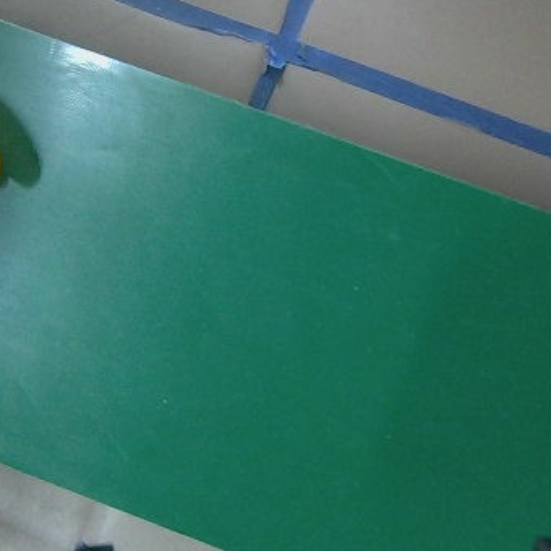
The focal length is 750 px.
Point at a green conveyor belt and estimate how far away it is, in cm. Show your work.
Location: (352, 368)
Edge pixels: (180, 531), (320, 135)
Size in the image = sqrt((320 - 180)^2 + (531 - 135)^2) = 420 px
Physical size ≈ 14.6 cm
Depth = focal length * physical size / size in the image = 750 * 14.6 / 420 = 26.1 cm
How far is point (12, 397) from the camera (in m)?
0.265
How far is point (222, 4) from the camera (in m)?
0.335
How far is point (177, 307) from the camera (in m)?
0.264
